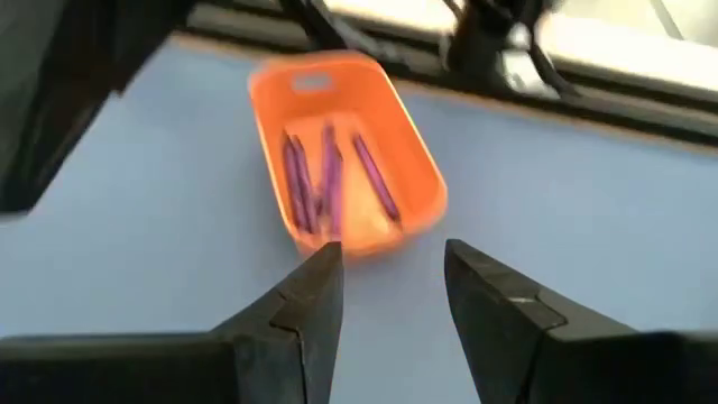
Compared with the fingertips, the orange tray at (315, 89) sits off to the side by 0.05 meters left.
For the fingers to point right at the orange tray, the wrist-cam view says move up.
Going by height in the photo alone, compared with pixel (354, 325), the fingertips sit higher.
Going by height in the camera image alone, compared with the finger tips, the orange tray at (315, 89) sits higher.
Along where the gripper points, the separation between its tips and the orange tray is 0.22 meters.
